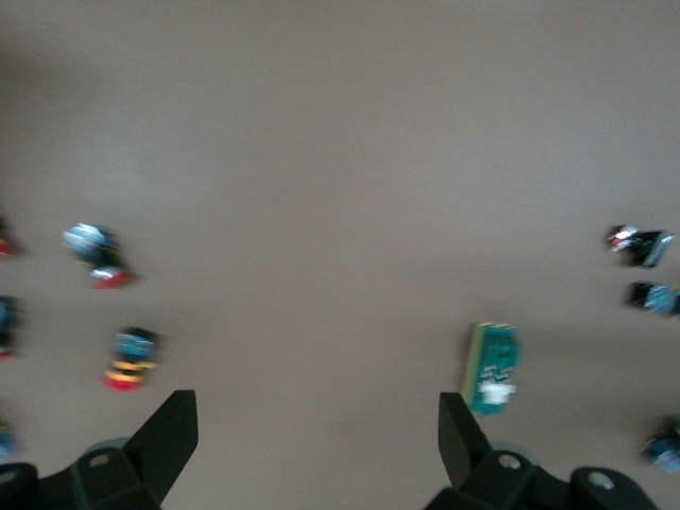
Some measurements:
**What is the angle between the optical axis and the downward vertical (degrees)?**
7

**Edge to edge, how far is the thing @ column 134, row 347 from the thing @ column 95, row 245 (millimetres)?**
52

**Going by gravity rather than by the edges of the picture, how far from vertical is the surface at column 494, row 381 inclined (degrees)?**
75

